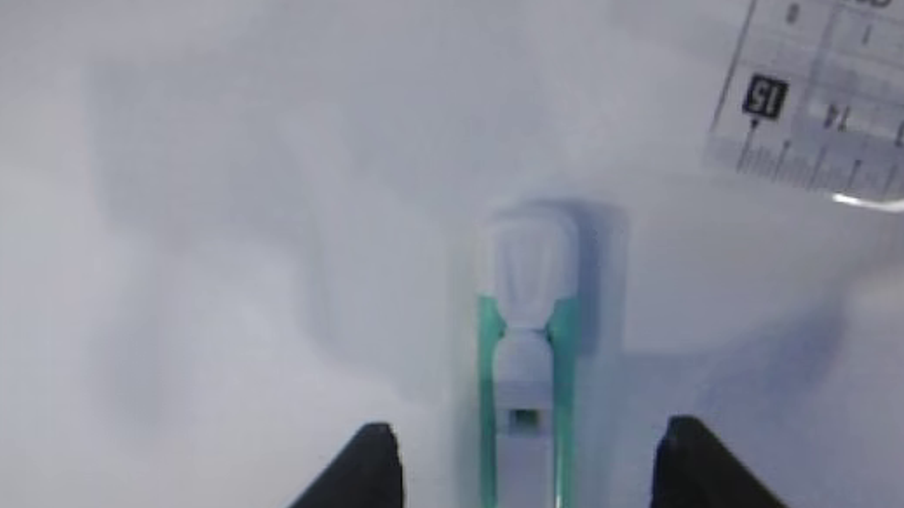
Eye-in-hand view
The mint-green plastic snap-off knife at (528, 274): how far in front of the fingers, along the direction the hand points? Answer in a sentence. The gripper's remaining advance to be level with the mint-green plastic snap-off knife at (528, 274) is 0.7 inches.
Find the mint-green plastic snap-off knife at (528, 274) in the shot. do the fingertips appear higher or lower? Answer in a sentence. In the shot, the fingertips appear lower than the mint-green plastic snap-off knife at (528, 274).
